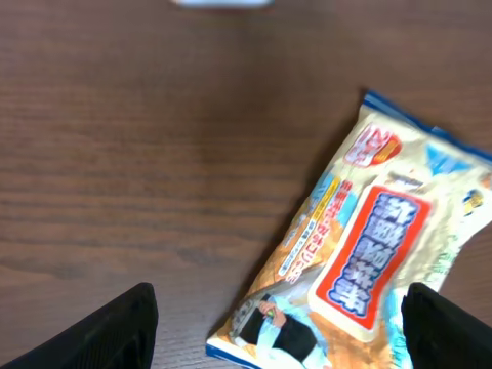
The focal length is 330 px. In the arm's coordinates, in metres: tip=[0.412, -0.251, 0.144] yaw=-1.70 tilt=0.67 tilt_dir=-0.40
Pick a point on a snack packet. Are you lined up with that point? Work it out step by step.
Snack packet: at (387, 246)
Spot straight below the gripper: (231, 269)
Gap right in the image ~ 0.086 m
Gap up in the image ~ 0.017 m
Image right, in the arm's axes = (cos(yaw), sin(yaw)) = (cos(-1.70), sin(-1.70)) = (-0.129, -0.992)
Image up, in the arm's axes = (-sin(yaw), cos(yaw)) = (0.992, -0.129)
Move = gap right * image right + gap up * image up = 0.086 * (-0.129, -0.992) + 0.017 * (0.992, -0.129) = (0.006, -0.088) m
Target = tip + move = (0.412, -0.251) + (0.006, -0.088) = (0.418, -0.339) m
Length of the move = sqrt(0.006**2 + (-0.088)**2) = 0.088 m
Lined up (within 0.02 m)? 0.088 >= 0.02, so no
